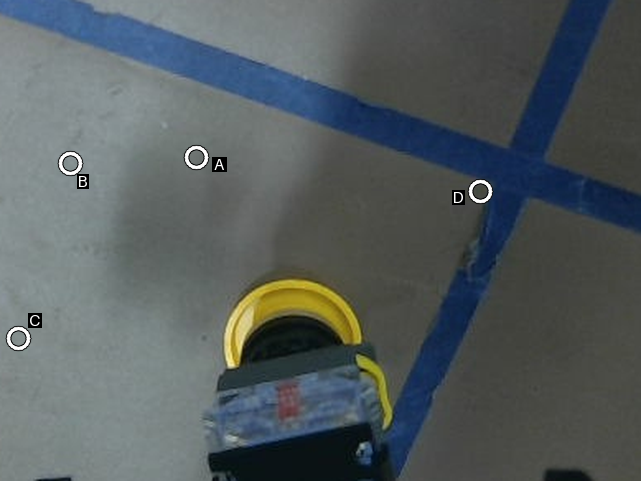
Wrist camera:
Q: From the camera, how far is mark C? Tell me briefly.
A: The depth of mark C is 0.216 m.
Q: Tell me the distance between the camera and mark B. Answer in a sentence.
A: From where the picture was taken, mark B is about 0.202 m away.
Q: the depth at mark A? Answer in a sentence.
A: As far as I can tell, mark A is 0.204 m from the camera.
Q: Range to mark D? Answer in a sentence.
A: In camera coordinates, mark D has a depth of 0.212 m.
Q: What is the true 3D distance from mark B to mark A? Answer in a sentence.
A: The segment joining mark B and mark A has a length of 0.035 m.
